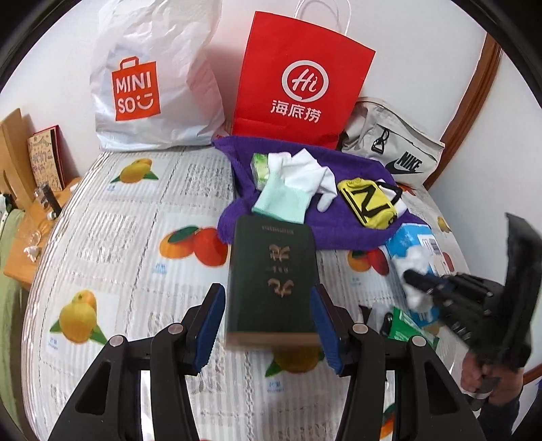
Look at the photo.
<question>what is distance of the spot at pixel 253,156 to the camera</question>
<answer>12.5 in</answer>
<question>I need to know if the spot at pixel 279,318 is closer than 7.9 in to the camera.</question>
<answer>yes</answer>
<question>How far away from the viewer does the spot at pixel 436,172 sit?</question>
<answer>22.6 in</answer>
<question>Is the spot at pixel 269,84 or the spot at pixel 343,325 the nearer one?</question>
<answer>the spot at pixel 343,325</answer>
